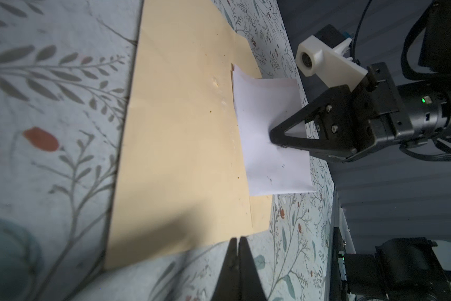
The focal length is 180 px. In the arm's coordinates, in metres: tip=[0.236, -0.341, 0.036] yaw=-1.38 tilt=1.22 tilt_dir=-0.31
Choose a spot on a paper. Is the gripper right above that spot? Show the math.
Paper: pixel (184, 205)
Spot straight below the gripper: (203, 249)
Offset right in the picture ≈ -0.019 m
Offset up in the picture ≈ 0.022 m
Picture right, in the arm's axes = (cos(yaw), sin(yaw)) = (cos(-1.38), sin(-1.38)) = (0.190, -0.982)
Picture up, in the arm's axes = (-sin(yaw), cos(yaw)) = (0.982, 0.190)
Move = offset right · picture right + offset up · picture up = -0.019 · (0.190, -0.982) + 0.022 · (0.982, 0.190) = (0.018, 0.023) m
Target = tip + move = (0.236, -0.341) + (0.018, 0.023) = (0.254, -0.318) m
Length of the move = √(0.018² + 0.023²) = 0.029 m
Lined up (within 0.02 m)? 0.029 ≥ 0.02, so no
